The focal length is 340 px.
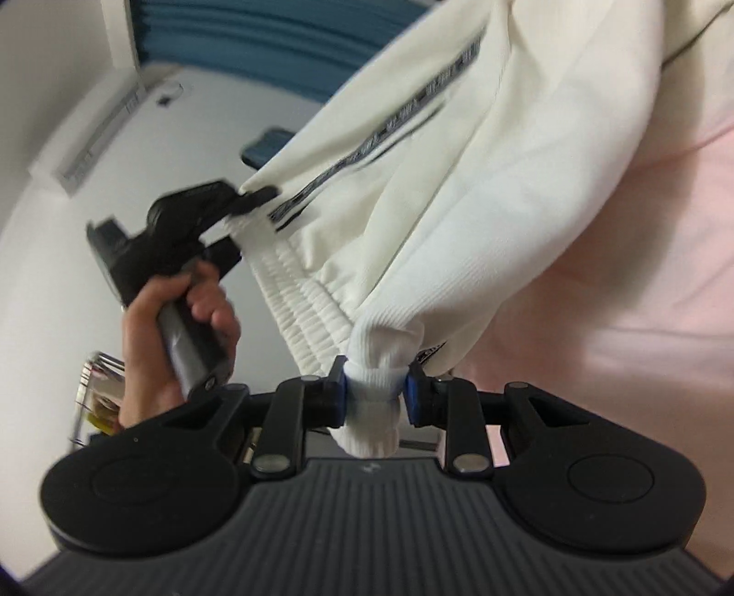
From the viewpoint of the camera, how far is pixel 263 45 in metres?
1.642

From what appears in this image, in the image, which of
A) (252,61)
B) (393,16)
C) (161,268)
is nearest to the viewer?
(161,268)

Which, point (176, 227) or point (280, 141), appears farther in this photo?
point (280, 141)

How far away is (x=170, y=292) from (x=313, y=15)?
76.26 inches

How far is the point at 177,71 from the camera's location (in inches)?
73.76

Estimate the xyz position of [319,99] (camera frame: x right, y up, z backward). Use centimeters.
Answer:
(-37.7, 128.4, -202.5)

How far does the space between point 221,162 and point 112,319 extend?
43.23 inches

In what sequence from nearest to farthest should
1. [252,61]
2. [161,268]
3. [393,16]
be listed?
[161,268]
[393,16]
[252,61]

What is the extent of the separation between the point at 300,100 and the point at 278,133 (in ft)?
1.306

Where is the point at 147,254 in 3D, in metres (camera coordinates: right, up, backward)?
(-0.205, 0.032, -0.257)

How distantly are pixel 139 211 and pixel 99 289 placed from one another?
1.649ft

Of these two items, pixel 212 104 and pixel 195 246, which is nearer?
pixel 195 246

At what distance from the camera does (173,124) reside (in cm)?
177.3

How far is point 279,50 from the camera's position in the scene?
1.669 meters

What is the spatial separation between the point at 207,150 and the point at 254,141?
30.1cm

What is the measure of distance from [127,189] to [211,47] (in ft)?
3.558

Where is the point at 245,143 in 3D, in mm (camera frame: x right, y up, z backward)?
(-805, 903, -1865)

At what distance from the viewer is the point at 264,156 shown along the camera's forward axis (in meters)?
1.822

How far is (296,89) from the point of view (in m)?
1.967

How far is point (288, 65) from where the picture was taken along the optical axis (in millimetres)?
1786

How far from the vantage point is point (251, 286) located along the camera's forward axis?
1.618 metres

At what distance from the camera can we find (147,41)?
5.044 ft
